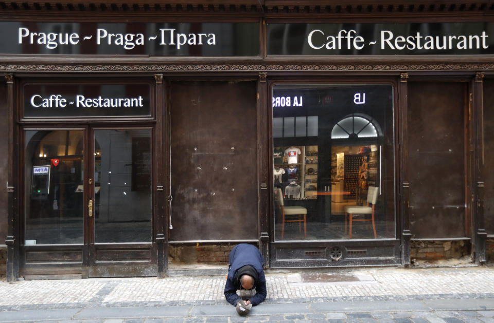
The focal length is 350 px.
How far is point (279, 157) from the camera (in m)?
6.598
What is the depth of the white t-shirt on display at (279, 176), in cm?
662.1
